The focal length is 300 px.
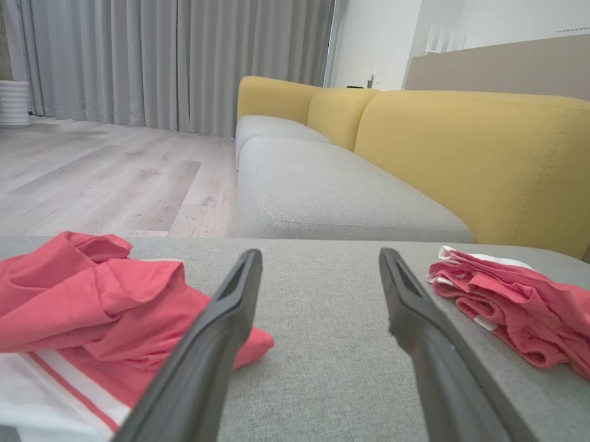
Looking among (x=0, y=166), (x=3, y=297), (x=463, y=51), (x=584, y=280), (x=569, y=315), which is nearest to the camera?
(x=3, y=297)

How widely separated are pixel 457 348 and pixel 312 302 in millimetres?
230

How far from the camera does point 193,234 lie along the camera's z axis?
122.4 cm

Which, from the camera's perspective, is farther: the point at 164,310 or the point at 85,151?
the point at 85,151

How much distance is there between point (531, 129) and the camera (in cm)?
65.7

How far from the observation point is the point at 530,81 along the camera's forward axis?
3.209ft

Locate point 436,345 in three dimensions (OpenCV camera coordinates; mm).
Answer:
(33, 29, 67)

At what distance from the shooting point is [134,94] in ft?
10.51

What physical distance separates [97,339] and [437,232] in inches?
27.51

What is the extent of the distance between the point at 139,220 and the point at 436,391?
138.8cm

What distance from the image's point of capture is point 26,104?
8.340ft

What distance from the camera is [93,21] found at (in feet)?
9.59

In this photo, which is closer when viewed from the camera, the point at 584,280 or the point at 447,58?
the point at 584,280

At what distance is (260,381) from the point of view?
20.4cm

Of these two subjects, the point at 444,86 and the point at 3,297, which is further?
the point at 444,86

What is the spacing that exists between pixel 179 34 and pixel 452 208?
10.720 feet

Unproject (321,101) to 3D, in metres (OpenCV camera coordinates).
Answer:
(0.208, -0.923, 2.352)

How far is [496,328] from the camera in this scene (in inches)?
10.77

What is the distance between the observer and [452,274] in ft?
1.02

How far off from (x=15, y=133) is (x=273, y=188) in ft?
8.67

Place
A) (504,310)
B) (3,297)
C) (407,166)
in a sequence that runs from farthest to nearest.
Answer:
1. (407,166)
2. (504,310)
3. (3,297)

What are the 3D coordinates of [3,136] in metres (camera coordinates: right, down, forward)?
(-2.062, -0.599, 2.215)

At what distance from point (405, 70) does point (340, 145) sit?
586 mm
